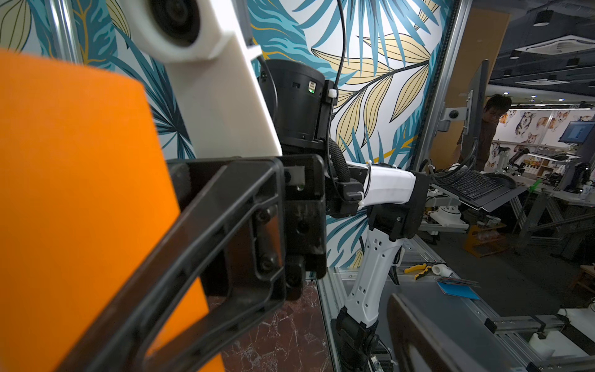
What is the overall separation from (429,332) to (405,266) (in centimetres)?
95.3

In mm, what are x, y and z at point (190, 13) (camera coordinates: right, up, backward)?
(-39, 59, -76)

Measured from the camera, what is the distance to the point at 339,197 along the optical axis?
21.8 centimetres

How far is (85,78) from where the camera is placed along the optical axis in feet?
0.13

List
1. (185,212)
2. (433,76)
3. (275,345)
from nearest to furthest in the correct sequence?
(185,212) → (275,345) → (433,76)

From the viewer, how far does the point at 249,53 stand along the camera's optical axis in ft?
0.31

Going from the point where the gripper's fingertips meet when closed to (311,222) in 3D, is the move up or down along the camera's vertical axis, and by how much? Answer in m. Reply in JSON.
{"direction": "up", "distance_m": 0.033}

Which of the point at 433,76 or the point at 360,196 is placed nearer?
the point at 360,196

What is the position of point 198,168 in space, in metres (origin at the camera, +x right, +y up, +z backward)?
(-0.046, 0.007, -0.098)

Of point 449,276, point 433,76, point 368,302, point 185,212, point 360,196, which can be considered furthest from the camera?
point 449,276

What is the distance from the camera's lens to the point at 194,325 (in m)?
0.07

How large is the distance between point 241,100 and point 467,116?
0.76m

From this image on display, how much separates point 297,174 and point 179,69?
69 mm

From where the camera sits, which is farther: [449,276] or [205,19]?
[449,276]

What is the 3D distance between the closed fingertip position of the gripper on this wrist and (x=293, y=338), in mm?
579

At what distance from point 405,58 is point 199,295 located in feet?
2.48

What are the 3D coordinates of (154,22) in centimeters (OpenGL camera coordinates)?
(-5.2, 5.6, -7.6)

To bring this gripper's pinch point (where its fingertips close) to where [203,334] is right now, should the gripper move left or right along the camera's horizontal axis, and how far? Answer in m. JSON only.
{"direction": "left", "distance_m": 0.029}

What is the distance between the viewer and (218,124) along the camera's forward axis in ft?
0.35

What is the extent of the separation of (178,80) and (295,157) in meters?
0.06

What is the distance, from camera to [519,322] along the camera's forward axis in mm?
657

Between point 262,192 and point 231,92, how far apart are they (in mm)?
47

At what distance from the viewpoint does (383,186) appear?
32.3 centimetres

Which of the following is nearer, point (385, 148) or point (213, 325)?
point (213, 325)

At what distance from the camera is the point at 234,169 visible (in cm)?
8.4

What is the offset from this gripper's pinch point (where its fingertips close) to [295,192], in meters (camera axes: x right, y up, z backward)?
(-0.001, 0.047, -0.013)

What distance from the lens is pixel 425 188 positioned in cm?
38.9
